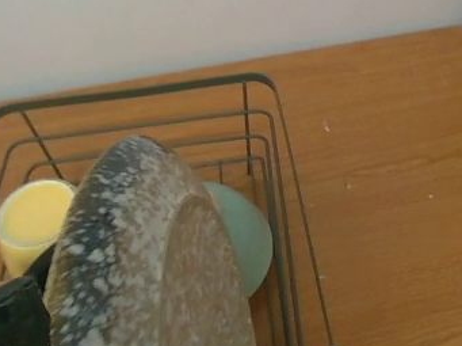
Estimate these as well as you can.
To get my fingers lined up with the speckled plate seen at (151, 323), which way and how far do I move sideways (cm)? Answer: 4.9cm left or so.
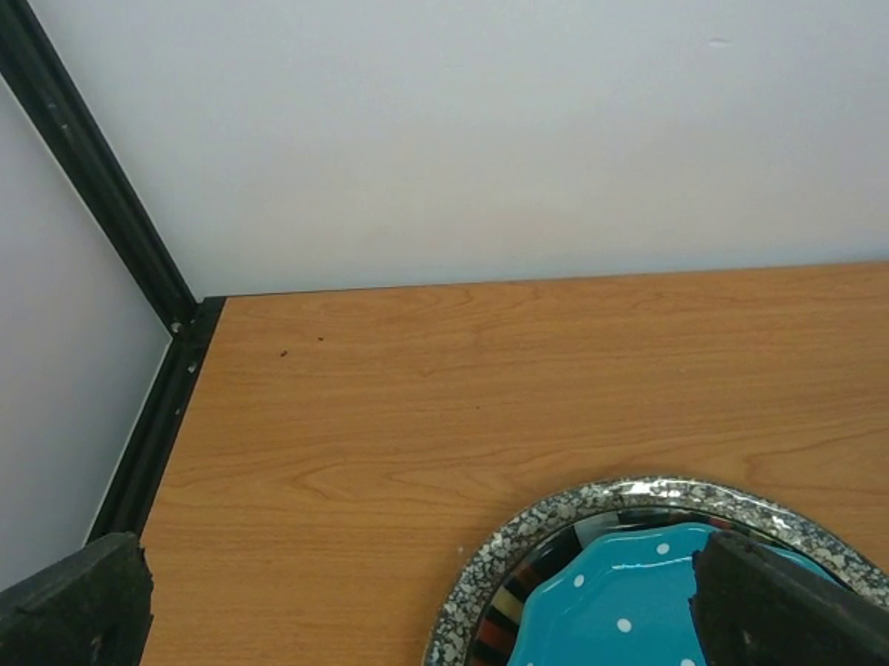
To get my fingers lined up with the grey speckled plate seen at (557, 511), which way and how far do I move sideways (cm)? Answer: 8.8cm right or so.
